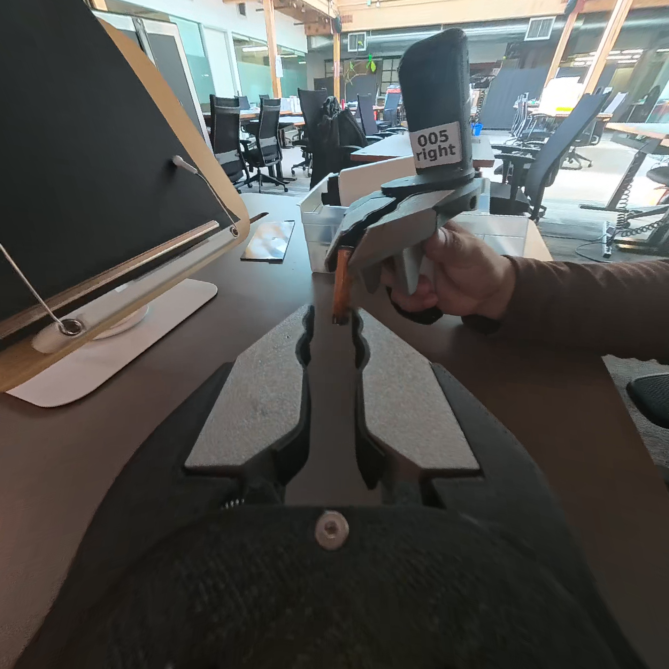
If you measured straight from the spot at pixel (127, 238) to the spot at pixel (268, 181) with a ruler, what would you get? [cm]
438.6
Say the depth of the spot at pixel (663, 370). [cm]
124.2
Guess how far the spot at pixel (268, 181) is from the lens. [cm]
401.0
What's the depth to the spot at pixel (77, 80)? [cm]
24.3
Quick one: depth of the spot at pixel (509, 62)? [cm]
497.5
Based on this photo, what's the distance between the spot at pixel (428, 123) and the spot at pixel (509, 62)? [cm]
731.2
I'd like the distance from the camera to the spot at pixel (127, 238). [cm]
24.3
